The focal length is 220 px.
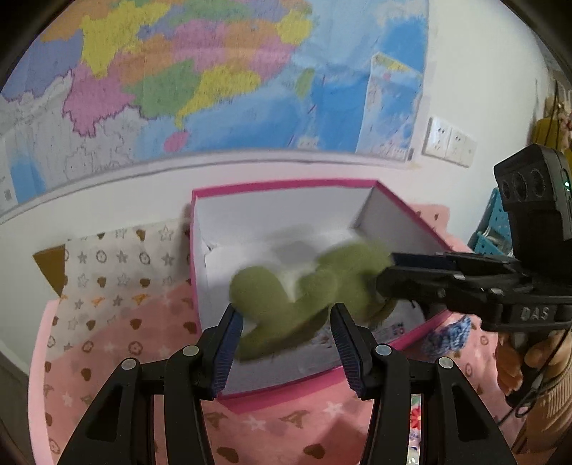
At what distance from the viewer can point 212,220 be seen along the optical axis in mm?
293

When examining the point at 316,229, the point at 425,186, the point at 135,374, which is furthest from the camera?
the point at 425,186

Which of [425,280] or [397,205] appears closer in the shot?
[425,280]

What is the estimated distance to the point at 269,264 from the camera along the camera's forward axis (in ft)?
1.04

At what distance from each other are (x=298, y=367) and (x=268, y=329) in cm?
13.4

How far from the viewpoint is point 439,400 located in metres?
0.05

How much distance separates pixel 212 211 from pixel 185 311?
0.448ft

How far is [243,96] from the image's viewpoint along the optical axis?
0.23 m

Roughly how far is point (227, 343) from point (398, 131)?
418mm

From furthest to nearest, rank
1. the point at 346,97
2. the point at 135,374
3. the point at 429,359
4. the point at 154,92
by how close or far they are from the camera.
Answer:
the point at 346,97 → the point at 429,359 → the point at 154,92 → the point at 135,374

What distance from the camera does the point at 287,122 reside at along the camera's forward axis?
0.881 ft

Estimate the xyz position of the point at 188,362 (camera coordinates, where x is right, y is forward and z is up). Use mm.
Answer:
(-36, 67, -40)

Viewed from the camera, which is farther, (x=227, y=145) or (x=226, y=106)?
(x=227, y=145)

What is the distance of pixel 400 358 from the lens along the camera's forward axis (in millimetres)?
68

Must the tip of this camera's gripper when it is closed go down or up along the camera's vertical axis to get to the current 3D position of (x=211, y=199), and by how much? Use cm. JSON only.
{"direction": "up", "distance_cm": 10.2}

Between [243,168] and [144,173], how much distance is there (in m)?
0.15

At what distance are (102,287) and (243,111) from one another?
0.33m

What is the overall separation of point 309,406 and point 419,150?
0.48 m

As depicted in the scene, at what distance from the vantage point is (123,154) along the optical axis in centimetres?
21.6

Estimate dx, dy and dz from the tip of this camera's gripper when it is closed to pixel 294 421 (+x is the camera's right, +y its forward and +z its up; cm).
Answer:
(0.8, 3.8, -13.0)

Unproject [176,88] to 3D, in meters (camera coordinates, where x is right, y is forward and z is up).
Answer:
(-0.136, 0.191, 0.201)

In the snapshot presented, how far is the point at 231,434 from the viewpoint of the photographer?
0.491ft

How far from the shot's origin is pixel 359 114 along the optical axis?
0.934 feet

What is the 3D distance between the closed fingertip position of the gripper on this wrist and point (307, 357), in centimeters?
12.1

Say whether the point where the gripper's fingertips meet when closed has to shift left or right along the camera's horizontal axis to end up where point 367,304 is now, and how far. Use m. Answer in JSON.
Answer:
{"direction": "right", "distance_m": 0.051}

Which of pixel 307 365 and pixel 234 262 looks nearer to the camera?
pixel 307 365

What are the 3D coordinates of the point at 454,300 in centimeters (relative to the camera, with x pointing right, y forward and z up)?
(8.9, 9.0, -2.6)
